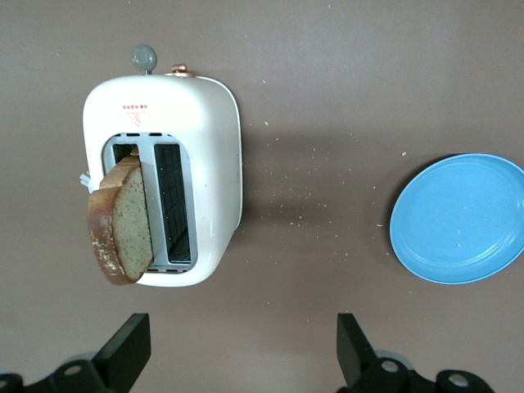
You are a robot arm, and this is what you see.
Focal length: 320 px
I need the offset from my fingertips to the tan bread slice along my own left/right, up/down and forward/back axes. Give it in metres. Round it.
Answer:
Left by 0.11 m, then up by 0.04 m, then forward by 0.10 m
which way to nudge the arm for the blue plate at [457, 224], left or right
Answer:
Right
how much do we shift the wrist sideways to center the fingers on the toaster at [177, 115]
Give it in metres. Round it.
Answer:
Left by 0.07 m
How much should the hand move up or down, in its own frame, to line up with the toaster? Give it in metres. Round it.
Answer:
Up by 0.13 m
